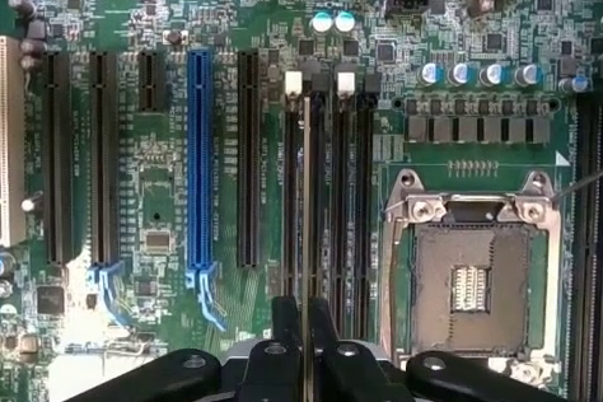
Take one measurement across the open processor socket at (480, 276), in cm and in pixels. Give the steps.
Real size: about 7.7 cm
Opposite edges: (381, 274), (559, 278)
Size in the image = sqrt((559 - 381)^2 + (278 - 274)^2) = 178 px
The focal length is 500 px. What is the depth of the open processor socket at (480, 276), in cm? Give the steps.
Depth = focal length * real size / size in the image = 500 * 7.7 / 178 = 21.6 cm
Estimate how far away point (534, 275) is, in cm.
21.5
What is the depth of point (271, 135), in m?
0.21
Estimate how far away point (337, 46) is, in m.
0.21
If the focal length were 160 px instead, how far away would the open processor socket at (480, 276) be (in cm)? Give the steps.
Depth = focal length * real size / size in the image = 160 * 7.7 / 178 = 6.9 cm
